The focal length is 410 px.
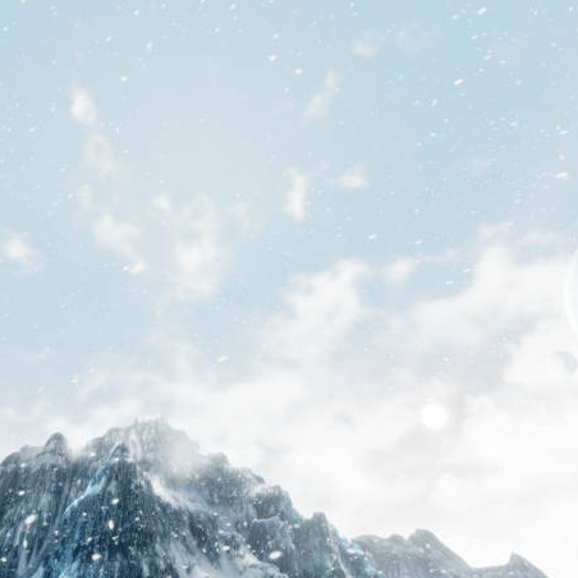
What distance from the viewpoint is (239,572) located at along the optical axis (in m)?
30.1

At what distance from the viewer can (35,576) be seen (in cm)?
2314

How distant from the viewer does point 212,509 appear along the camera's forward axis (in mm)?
39863

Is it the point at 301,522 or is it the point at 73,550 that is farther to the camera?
the point at 301,522

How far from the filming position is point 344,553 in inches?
1438

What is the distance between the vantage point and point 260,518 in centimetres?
3870

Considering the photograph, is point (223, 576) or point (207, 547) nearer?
point (223, 576)

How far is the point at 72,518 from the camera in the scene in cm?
2641

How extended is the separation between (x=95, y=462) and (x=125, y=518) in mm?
16424

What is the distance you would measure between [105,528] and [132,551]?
251 centimetres

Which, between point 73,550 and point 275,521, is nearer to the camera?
point 73,550

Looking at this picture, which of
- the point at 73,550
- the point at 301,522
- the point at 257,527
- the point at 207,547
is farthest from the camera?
the point at 301,522

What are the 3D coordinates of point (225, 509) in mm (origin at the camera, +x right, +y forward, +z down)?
(-6887, 40680, 24431)

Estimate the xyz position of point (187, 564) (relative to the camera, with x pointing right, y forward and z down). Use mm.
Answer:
(-7512, 27570, 20889)

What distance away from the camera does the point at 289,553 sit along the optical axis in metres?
33.4

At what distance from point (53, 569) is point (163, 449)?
20.3m

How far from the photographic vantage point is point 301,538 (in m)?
35.6

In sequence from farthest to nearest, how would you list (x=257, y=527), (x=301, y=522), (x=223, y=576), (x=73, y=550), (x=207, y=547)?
(x=301, y=522)
(x=257, y=527)
(x=207, y=547)
(x=223, y=576)
(x=73, y=550)

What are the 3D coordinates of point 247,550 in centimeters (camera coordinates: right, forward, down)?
(-376, 3316, 2340)

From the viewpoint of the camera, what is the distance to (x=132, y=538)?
26010 mm

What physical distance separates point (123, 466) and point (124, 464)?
172 mm

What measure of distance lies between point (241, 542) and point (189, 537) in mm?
4603

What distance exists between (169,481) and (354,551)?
62.3ft
